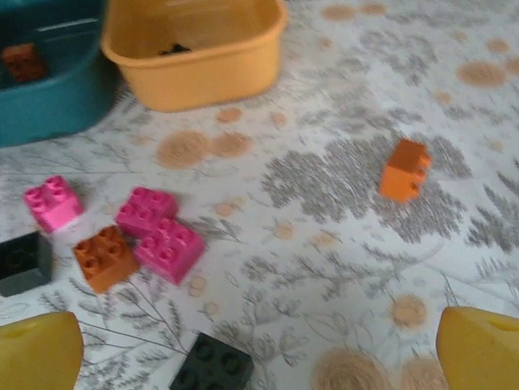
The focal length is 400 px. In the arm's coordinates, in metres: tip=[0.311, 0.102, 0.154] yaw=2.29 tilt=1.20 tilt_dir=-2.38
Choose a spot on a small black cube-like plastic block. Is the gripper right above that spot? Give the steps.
Small black cube-like plastic block: pixel (215, 373)
Where the gripper would land: below the picture
Offset right in the picture ≈ -0.037 m
Offset up in the picture ≈ 0.029 m
Picture right, in the arm's axes = (cos(yaw), sin(yaw)) = (cos(2.29), sin(2.29)) = (-0.659, 0.752)
Picture up, in the arm's axes = (-sin(yaw), cos(yaw)) = (-0.752, -0.659)
Move = offset right × picture right + offset up × picture up = -0.037 × (-0.659, 0.752) + 0.029 × (-0.752, -0.659) = (0.003, -0.047) m
Goal = tip + move = (0.311, 0.102) + (0.003, -0.047) = (0.314, 0.055) m
Length of the move = √(0.003² + (-0.047)²) = 0.047 m
Lined up (within 0.02 m)? 0.047 ≥ 0.02, so no
